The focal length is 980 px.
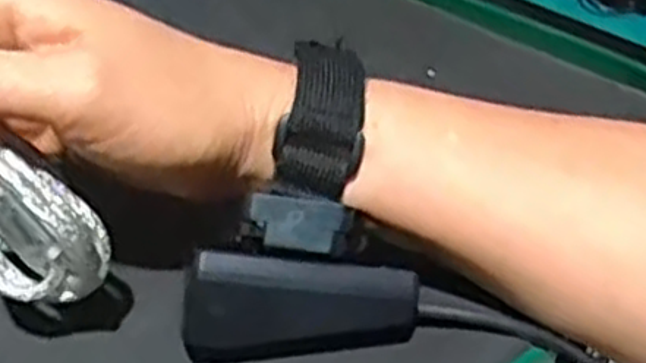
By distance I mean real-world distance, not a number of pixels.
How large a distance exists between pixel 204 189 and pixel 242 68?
47 mm

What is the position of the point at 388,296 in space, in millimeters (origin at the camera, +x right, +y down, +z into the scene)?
(21, 35, 307)

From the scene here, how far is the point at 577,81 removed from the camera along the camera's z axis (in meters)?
0.502

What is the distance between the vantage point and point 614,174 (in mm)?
309

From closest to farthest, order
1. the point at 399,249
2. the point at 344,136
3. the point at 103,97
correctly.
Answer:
the point at 103,97 < the point at 344,136 < the point at 399,249

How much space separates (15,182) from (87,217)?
0.025 metres

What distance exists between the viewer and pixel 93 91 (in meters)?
0.274

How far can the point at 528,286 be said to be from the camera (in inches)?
12.25

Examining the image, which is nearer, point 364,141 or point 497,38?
point 364,141

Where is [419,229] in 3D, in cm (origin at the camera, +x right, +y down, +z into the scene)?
(3.1, 1.5, 31.3)

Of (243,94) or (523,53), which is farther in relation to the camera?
(523,53)

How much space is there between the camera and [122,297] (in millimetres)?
345

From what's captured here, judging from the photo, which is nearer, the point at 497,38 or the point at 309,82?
the point at 309,82

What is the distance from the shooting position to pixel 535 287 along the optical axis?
31.0 cm

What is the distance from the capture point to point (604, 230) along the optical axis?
300 mm

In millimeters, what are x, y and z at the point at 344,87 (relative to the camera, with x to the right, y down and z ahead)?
(7, -30, 309)

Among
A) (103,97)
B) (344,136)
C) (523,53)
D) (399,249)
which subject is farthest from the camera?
(523,53)

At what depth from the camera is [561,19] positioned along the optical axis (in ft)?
2.947

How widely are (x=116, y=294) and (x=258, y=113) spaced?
0.288ft

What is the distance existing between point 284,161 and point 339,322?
2.04 inches

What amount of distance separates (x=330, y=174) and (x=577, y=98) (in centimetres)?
23.9

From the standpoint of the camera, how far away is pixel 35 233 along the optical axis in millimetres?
293

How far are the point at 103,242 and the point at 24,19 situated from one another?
7.0cm
